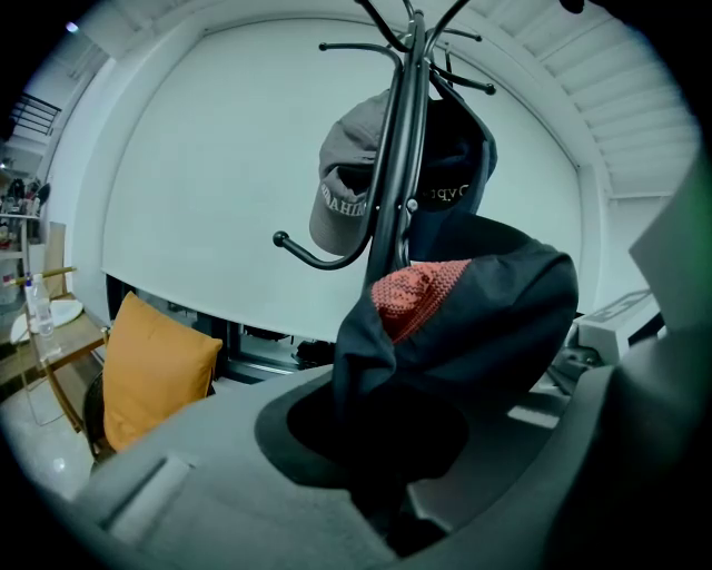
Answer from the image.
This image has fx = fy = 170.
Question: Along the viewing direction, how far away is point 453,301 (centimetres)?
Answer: 8.2

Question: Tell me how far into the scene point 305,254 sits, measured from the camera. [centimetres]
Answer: 19.2

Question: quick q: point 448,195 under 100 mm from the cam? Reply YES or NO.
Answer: NO

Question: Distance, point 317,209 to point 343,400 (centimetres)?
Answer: 26.2

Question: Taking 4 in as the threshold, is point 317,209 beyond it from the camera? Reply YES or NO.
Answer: YES

